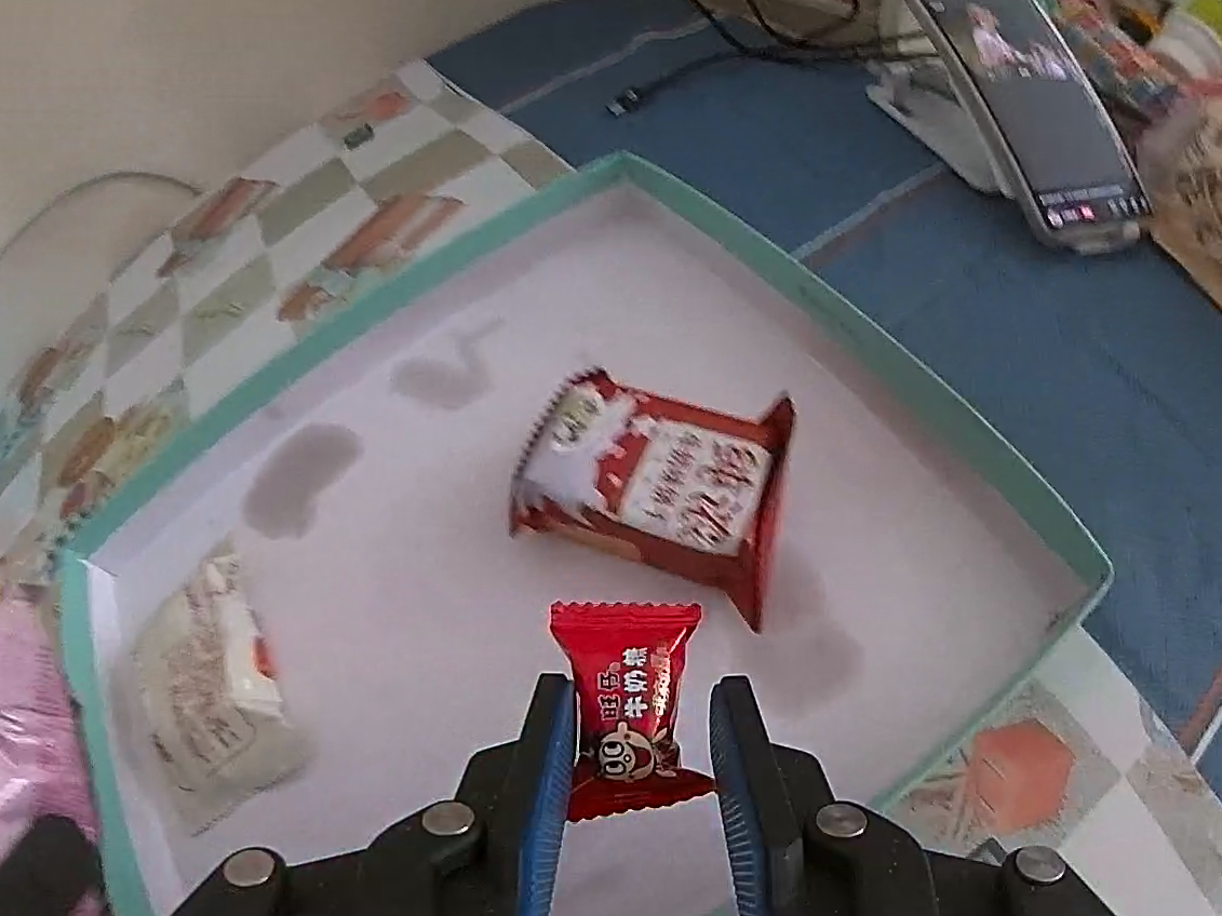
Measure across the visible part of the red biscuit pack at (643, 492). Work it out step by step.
Actual span ≈ 7.1 cm
Endpoints: (516, 471), (778, 515)
Span in the image = √((778 − 516)² + (515 − 471)²) = 266 px
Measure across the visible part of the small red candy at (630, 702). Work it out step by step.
Actual span ≈ 4.0 cm
Endpoints: (624, 603), (638, 810)
Span in the image = √((638 − 624)² + (810 − 603)²) = 207 px
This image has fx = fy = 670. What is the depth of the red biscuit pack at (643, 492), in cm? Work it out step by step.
Distance from the camera = focal length × actual span / span in the image = 670 × 7.1 / 266 = 17.9 cm
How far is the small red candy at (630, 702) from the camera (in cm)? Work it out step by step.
Distance from the camera = focal length × actual span / span in the image = 670 × 4.0 / 207 = 12.9 cm
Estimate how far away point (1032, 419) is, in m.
0.190
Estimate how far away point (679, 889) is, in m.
0.147
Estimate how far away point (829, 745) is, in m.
0.156
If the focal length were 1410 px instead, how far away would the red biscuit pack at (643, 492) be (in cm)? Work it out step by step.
Distance from the camera = focal length × actual span / span in the image = 1410 × 7.1 / 266 = 37.6 cm
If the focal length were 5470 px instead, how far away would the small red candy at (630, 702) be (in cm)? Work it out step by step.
Distance from the camera = focal length × actual span / span in the image = 5470 × 4.0 / 207 = 105.7 cm
